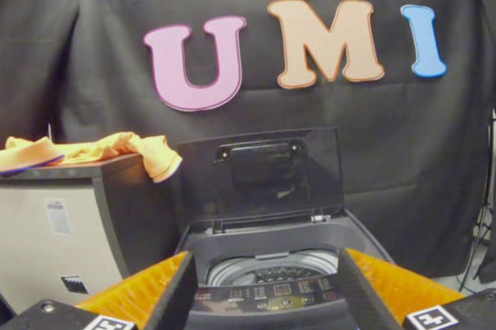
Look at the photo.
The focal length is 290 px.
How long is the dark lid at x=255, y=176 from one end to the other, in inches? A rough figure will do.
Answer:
approx. 14 inches
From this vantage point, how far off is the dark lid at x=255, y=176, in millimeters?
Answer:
approx. 599 millimeters
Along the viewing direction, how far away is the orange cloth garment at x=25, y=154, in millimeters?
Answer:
approx. 272 millimeters
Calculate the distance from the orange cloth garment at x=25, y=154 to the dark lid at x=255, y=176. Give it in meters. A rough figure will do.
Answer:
approx. 0.44 meters
